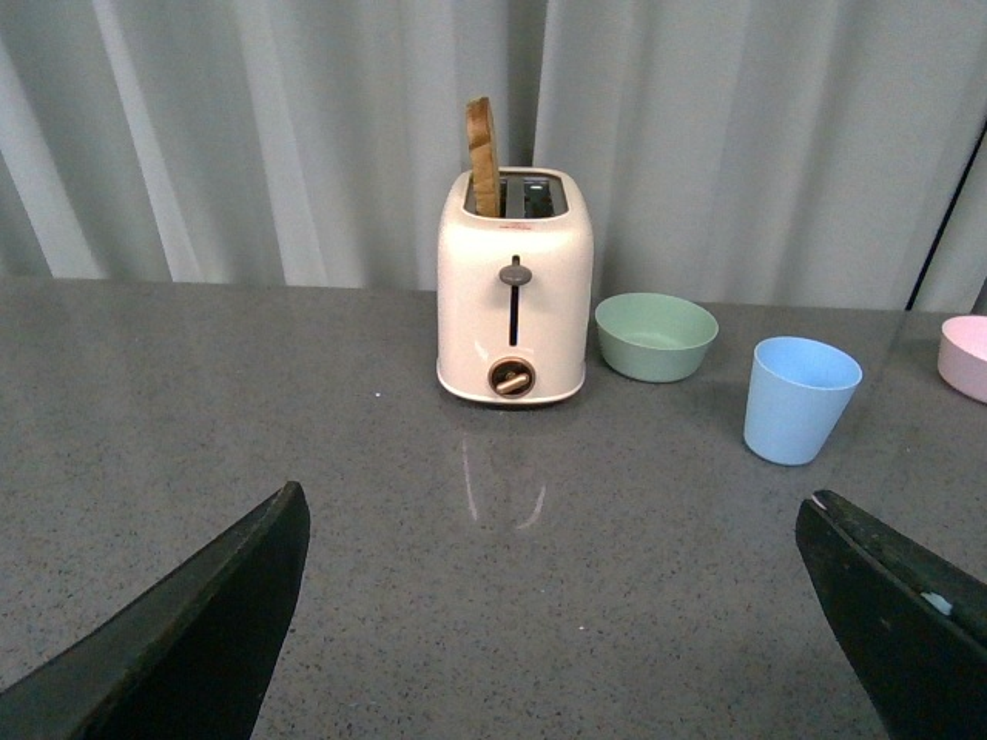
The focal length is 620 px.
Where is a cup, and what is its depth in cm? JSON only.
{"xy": [810, 393], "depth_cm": 44.8}
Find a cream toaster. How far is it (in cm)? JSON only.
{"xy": [515, 273], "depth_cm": 45.2}
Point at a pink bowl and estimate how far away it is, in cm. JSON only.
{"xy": [964, 332], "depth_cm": 63.2}
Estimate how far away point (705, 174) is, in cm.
65.9
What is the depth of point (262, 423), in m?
0.529
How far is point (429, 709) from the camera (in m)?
0.317
